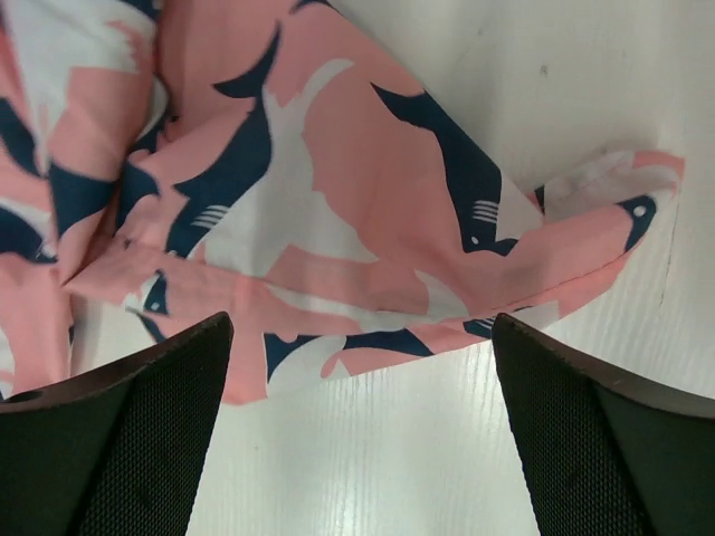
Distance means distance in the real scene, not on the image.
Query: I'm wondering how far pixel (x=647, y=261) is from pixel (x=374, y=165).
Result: 16.6 centimeters
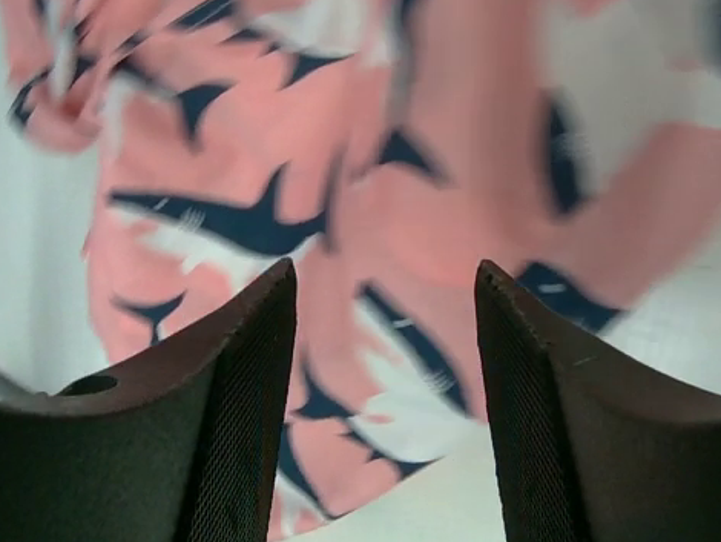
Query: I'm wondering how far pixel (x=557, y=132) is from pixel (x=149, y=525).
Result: 23.2 centimeters
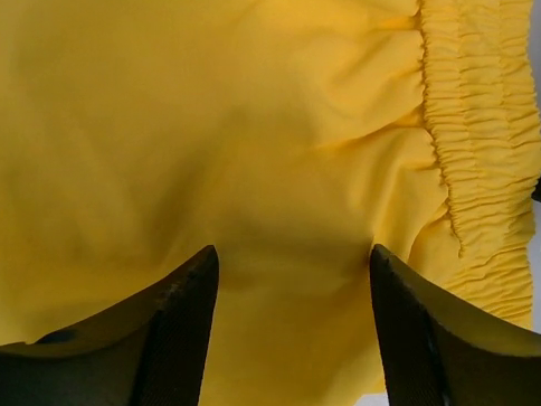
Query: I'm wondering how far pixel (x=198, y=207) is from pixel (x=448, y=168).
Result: 8.8 centimeters
